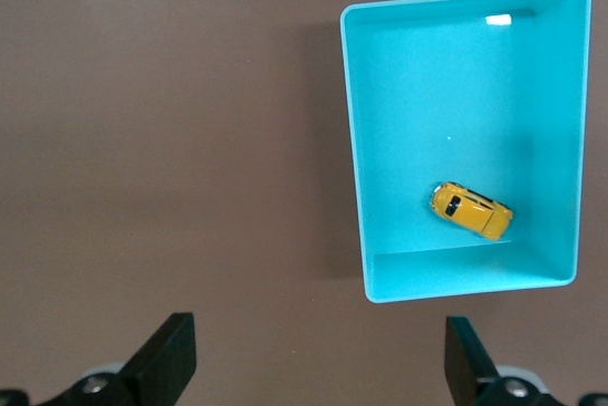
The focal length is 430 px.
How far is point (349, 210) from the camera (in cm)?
56.3
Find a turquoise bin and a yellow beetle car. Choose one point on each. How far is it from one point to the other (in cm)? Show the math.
Turquoise bin: pixel (460, 91), depth ≈ 52.7 cm
Yellow beetle car: pixel (471, 211), depth ≈ 53.2 cm
Offset across the image ≈ 15.0 cm
Depth offset = 53.2 - 52.7 = 0.5 cm
Total distance = √(offset across the image² + depth offset²) = √(15.0² + 0.5²) = 15.0 cm
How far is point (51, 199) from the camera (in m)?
0.55
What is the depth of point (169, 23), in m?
0.50
